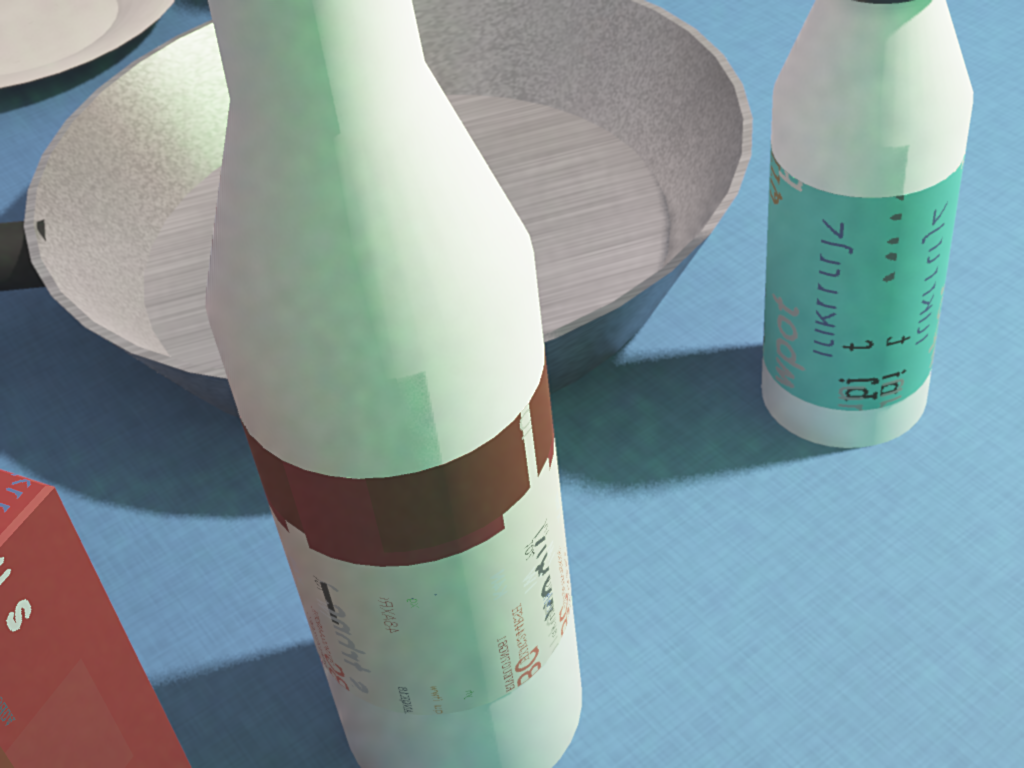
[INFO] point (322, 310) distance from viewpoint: 22.0 centimeters
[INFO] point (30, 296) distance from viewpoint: 48.1 centimeters
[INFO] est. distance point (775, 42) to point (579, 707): 32.7 centimeters
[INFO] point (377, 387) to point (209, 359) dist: 22.8 centimeters
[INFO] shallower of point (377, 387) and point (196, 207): point (377, 387)
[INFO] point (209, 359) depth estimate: 44.0 centimeters
